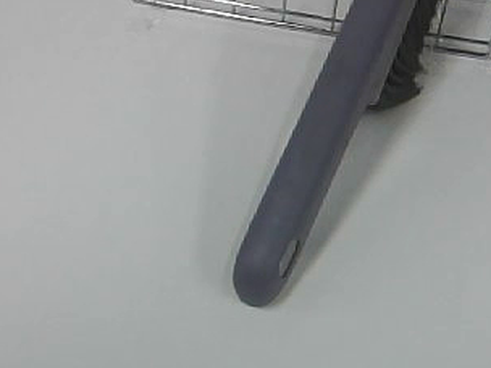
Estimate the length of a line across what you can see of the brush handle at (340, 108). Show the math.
Actual size ≈ 3.0 cm
Endpoints: (310, 94), (361, 118)
Size in pixels = √((361 − 310)² + (118 − 94)²) = 56 px
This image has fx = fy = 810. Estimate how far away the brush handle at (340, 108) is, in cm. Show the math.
Depth = focal length × actual size / size in pixels = 810 × 3.0 / 56 = 43.4 cm
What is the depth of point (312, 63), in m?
0.555
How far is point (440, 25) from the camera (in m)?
0.578
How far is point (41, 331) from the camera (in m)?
0.411
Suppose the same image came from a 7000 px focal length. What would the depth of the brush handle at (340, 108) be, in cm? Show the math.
Depth = focal length × actual size / size in pixels = 7000 × 3.0 / 56 = 375.0 cm
